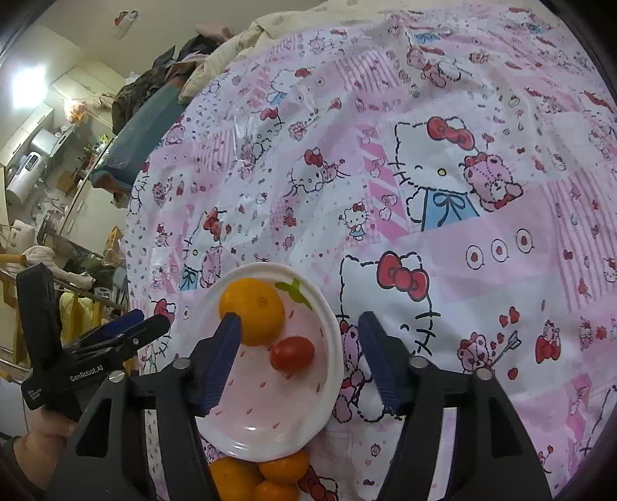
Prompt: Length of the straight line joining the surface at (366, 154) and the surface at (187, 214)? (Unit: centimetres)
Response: about 31.1 centimetres

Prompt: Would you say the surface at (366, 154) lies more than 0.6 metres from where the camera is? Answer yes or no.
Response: no

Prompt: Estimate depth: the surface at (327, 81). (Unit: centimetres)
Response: about 28.7 centimetres

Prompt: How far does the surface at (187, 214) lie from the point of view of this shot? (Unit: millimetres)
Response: about 384 millimetres

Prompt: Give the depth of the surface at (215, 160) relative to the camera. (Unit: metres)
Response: about 0.398 metres

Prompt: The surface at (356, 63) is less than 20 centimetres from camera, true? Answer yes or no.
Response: no

